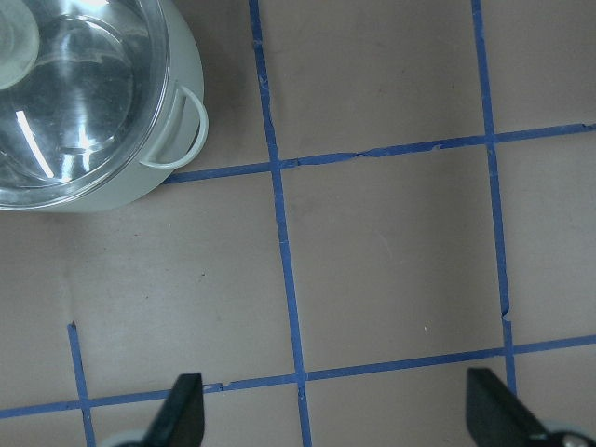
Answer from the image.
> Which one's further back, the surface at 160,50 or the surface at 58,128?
surface at 58,128
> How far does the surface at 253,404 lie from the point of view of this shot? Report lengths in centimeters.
48.5
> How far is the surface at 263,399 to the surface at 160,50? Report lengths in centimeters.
37.2
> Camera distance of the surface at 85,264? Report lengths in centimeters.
47.1
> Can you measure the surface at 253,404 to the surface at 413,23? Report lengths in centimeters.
45.3
